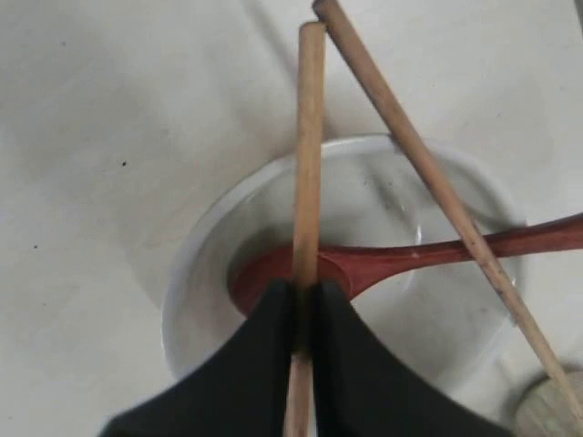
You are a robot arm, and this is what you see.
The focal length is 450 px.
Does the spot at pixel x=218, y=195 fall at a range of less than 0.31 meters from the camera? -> yes
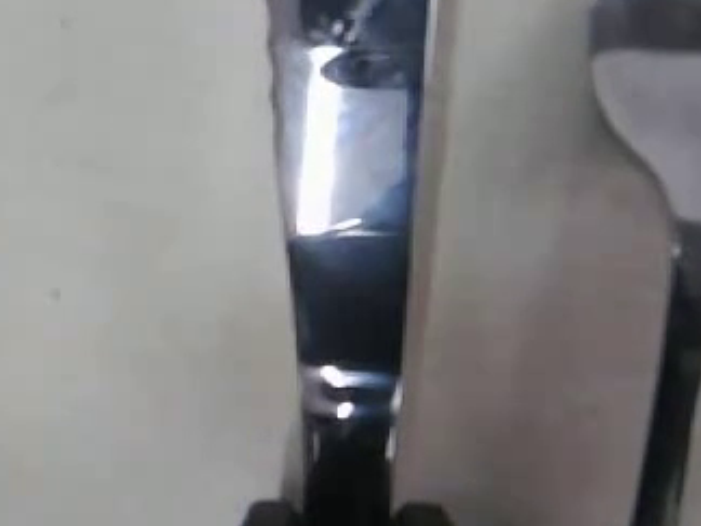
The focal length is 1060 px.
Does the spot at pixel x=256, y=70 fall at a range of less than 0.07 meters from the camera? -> no
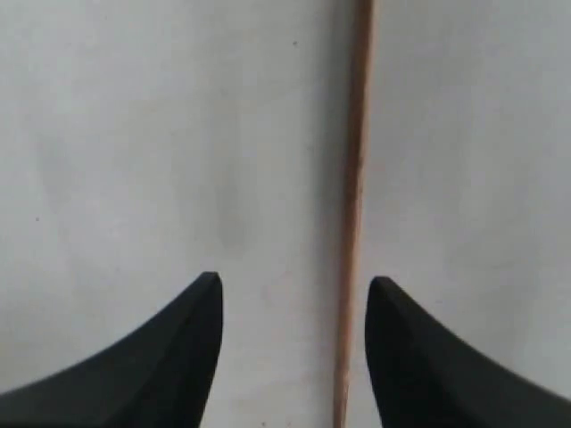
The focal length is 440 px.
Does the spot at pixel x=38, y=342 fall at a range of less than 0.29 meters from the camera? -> yes
